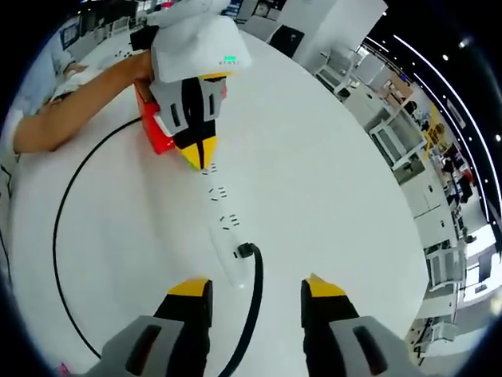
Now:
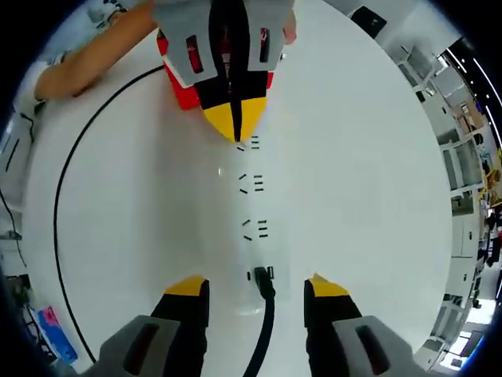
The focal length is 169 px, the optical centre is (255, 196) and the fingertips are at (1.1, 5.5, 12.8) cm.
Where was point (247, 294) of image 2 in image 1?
[237, 270]
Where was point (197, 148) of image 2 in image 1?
[174, 179]
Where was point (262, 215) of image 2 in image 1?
[231, 211]
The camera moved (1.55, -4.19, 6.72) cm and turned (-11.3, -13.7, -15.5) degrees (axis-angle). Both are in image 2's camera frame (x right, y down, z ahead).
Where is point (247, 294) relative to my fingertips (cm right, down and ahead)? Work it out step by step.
Same point in image 1: (237, 270)
Lens distortion: too large to triangulate
Estimated depth: about 13.9 cm
Right of the camera: about -0.8 cm
Down from the camera: about 9.2 cm
From the fingertips = (right, down, depth) - fingertips = (-0.8, 9.2, 13.9) - (1.1, 5.5, 12.8) = (-1.9, 3.7, 1.1) cm
Would the fingertips close on that exact spot? no
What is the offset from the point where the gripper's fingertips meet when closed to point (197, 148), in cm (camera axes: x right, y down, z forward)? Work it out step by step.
Same point in image 1: (174, 179)
Lens distortion: too large to triangulate
Estimated depth: about 15.5 cm
Right of the camera: about -5.7 cm
Down from the camera: about -4.7 cm
From the fingertips = (right, down, depth) - fingertips = (-5.7, -4.7, 15.5) - (1.1, 5.5, 12.8) = (-6.8, -10.2, 2.7) cm
Would the fingertips close on that exact spot? no
